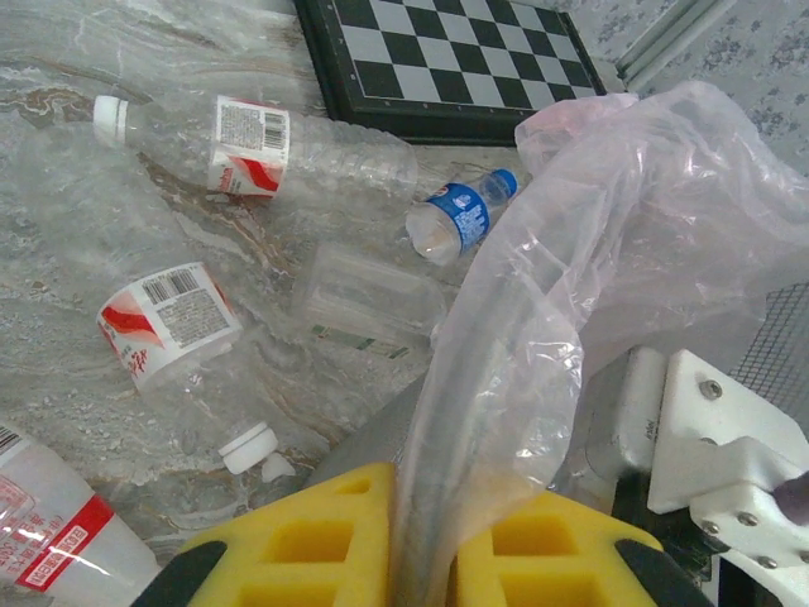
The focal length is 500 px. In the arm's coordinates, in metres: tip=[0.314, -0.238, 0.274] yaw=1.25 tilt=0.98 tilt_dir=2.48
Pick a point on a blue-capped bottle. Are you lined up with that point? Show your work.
Blue-capped bottle: at (453, 220)
Where the gripper would land, going straight down: (417, 491)
Gap right in the picture ≈ 0.124 m
Gap up in the picture ≈ 0.223 m
Picture right, in the arm's axes = (cos(yaw), sin(yaw)) = (cos(1.25), sin(1.25)) = (0.315, 0.949)
Picture up, in the arm's axes = (-sin(yaw), cos(yaw)) = (-0.949, 0.315)
Move = gap right * picture right + gap up * picture up = 0.124 * (0.315, 0.949) + 0.223 * (-0.949, 0.315) = (-0.173, 0.188) m
New position = tip + move = (0.314, -0.238) + (-0.173, 0.188) = (0.141, -0.050) m
Length of the move = sqrt((-0.173)^2 + 0.188^2) = 0.255 m
Lined up (within 0.02 m)? 0.255 >= 0.02, so no
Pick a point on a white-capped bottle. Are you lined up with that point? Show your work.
White-capped bottle: at (167, 319)
Where the gripper would land, going straight down: (417, 491)
Gap right in the picture ≈ -0.058 m
Gap up in the picture ≈ 0.102 m
Picture right, in the arm's axes = (cos(yaw), sin(yaw)) = (cos(1.25), sin(1.25)) = (0.315, 0.949)
Picture up, in the arm's axes = (-sin(yaw), cos(yaw)) = (-0.949, 0.315)
Move = gap right * picture right + gap up * picture up = -0.058 * (0.315, 0.949) + 0.102 * (-0.949, 0.315) = (-0.115, -0.023) m
New position = tip + move = (0.314, -0.238) + (-0.115, -0.023) = (0.199, -0.261) m
Length of the move = sqrt((-0.115)^2 + (-0.023)^2) = 0.117 m
Lined up (within 0.02 m)? 0.117 >= 0.02, so no
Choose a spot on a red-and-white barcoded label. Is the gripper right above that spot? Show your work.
Red-and-white barcoded label: at (250, 132)
Where the gripper would land, going straight down: (417, 491)
Gap right in the picture ≈ -0.036 m
Gap up in the picture ≈ 0.243 m
Picture right, in the arm's axes = (cos(yaw), sin(yaw)) = (cos(1.25), sin(1.25)) = (0.315, 0.949)
Picture up, in the arm's axes = (-sin(yaw), cos(yaw)) = (-0.949, 0.315)
Move = gap right * picture right + gap up * picture up = -0.036 * (0.315, 0.949) + 0.243 * (-0.949, 0.315) = (-0.242, 0.042) m
New position = tip + move = (0.314, -0.238) + (-0.242, 0.042) = (0.072, -0.196) m
Length of the move = sqrt((-0.242)^2 + 0.042^2) = 0.246 m
Lined up (within 0.02 m)? 0.246 >= 0.02, so no
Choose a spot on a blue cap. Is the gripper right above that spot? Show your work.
Blue cap: at (503, 173)
Where the gripper would land, going straight down: (417, 491)
Gap right in the picture ≈ 0.189 m
Gap up in the picture ≈ 0.303 m
Picture right, in the arm's axes = (cos(yaw), sin(yaw)) = (cos(1.25), sin(1.25)) = (0.315, 0.949)
Picture up, in the arm's axes = (-sin(yaw), cos(yaw)) = (-0.949, 0.315)
Move = gap right * picture right + gap up * picture up = 0.189 * (0.315, 0.949) + 0.303 * (-0.949, 0.315) = (-0.228, 0.275) m
New position = tip + move = (0.314, -0.238) + (-0.228, 0.275) = (0.086, 0.037) m
Length of the move = sqrt((-0.228)^2 + 0.275^2) = 0.357 m
Lined up (within 0.02 m)? 0.357 >= 0.02, so no
